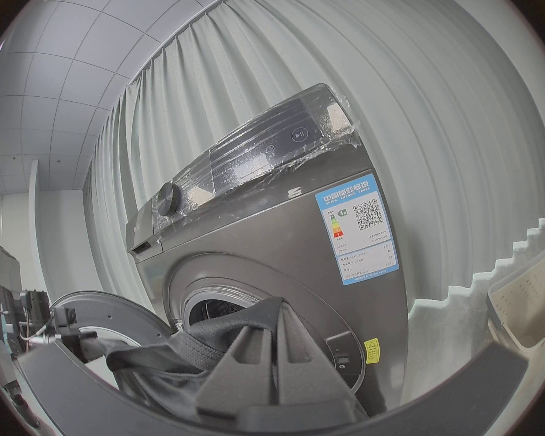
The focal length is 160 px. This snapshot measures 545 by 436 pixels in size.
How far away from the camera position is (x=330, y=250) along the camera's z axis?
6.80 inches

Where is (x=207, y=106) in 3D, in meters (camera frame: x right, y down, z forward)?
(-0.421, -0.724, 0.855)

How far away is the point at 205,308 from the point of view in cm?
34.7

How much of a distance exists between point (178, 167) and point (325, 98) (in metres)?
1.096

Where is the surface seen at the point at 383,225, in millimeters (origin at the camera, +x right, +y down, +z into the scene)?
(117, 8, 149)

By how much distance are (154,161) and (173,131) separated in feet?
0.956

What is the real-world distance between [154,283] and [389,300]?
48.9 cm

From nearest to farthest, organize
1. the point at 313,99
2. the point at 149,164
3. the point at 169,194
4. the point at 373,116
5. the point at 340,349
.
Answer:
the point at 313,99 < the point at 340,349 < the point at 169,194 < the point at 373,116 < the point at 149,164

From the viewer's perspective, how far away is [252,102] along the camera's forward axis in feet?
2.453

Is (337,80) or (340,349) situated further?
(337,80)

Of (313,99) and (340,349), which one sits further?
(340,349)

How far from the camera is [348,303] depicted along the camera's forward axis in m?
0.172

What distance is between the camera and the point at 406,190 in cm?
61.2

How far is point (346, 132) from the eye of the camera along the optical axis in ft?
0.468

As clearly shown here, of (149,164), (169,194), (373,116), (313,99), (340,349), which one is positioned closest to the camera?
(313,99)

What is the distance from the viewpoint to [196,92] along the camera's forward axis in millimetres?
912

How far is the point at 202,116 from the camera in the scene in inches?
35.67

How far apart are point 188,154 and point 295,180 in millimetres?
1025

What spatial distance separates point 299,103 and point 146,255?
1.460 feet

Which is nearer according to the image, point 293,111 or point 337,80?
point 293,111

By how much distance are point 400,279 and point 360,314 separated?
66mm

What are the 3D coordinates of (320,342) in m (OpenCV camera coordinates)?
(0.072, 0.188, 0.199)

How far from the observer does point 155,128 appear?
3.395 feet
